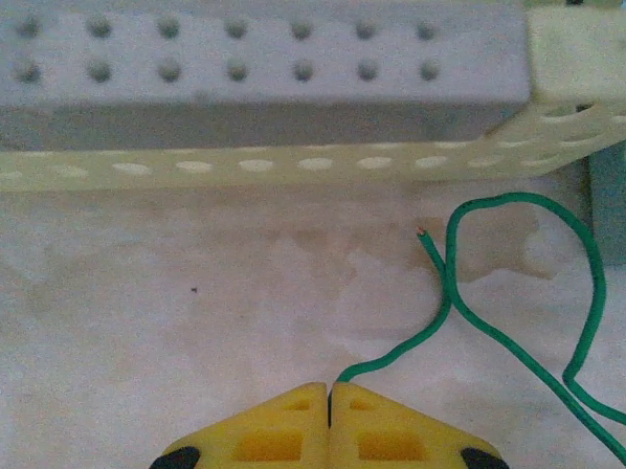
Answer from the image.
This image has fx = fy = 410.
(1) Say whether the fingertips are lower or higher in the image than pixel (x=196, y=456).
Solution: Higher.
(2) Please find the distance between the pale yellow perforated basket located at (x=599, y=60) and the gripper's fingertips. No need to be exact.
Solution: ~80 mm.
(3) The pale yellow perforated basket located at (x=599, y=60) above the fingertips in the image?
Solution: Yes.
